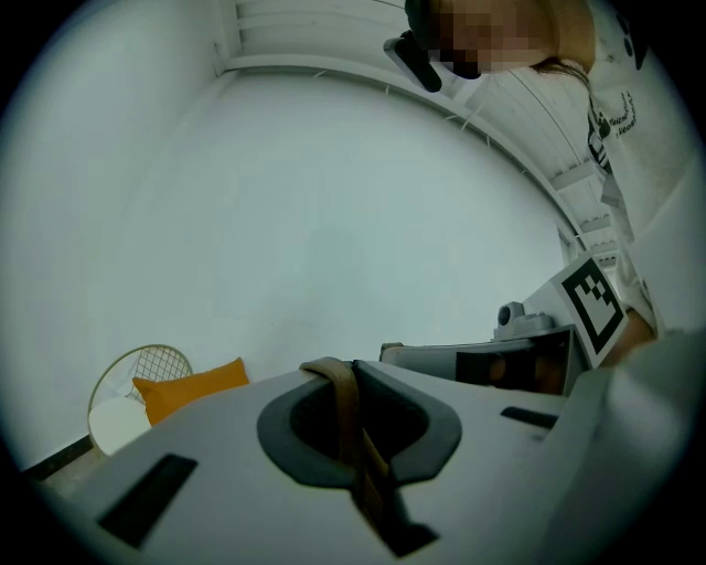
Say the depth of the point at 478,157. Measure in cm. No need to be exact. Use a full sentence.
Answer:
The depth of the point at 478,157 is 117cm.
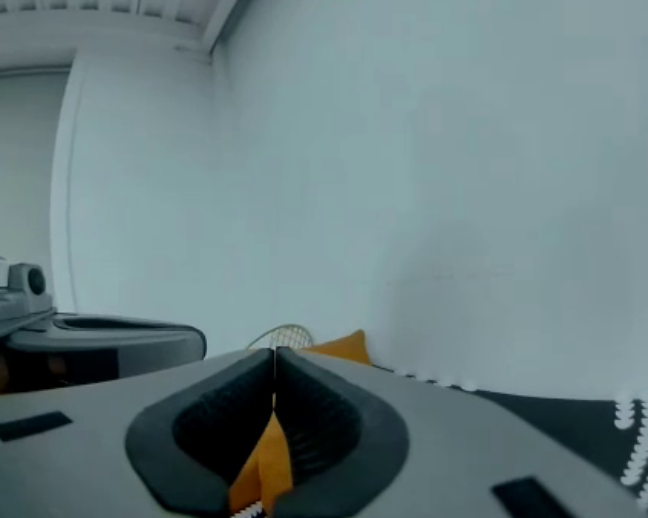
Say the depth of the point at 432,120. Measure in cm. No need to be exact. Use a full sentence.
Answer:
The depth of the point at 432,120 is 60cm.
